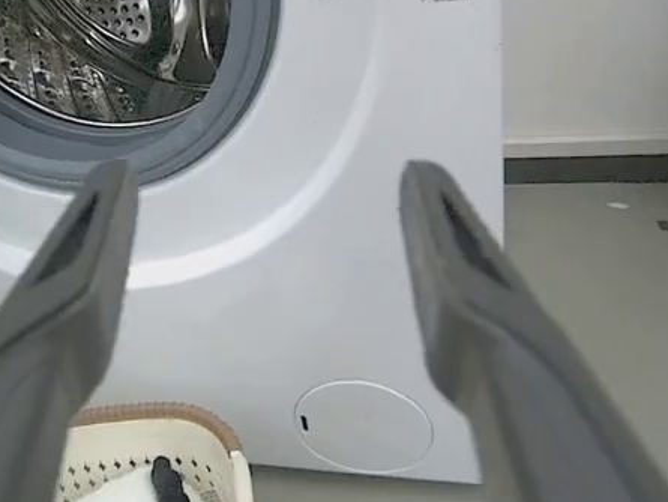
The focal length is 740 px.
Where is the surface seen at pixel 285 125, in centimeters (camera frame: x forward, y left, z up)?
(49.7, 3.3, 8.6)

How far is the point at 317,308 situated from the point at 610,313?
424 mm

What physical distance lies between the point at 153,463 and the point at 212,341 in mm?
101

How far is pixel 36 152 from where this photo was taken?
0.554m

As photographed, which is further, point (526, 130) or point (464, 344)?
point (526, 130)

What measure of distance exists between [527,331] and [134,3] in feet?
2.762

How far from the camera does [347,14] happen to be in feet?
1.458

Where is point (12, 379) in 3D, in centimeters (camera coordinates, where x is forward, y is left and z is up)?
(7.7, 3.4, -1.4)

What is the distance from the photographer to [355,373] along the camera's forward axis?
0.604 meters

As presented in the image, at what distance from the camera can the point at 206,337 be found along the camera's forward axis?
0.604 m

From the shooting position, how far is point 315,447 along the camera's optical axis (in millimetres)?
666

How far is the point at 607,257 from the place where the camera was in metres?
0.930

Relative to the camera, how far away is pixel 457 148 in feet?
1.542

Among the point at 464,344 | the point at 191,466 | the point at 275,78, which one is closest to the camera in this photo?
the point at 464,344

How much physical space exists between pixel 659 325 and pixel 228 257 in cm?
51.0

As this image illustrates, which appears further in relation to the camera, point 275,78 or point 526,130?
point 526,130

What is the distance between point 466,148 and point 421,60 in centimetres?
6.5

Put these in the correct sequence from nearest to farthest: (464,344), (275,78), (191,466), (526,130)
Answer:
(464,344) → (275,78) → (191,466) → (526,130)

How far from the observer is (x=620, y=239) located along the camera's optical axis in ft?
3.137

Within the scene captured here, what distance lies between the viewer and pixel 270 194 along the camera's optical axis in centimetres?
53.1

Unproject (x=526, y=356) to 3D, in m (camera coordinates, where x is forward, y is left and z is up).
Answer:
(0.086, -0.021, -0.011)

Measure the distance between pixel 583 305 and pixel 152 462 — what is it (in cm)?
50.7
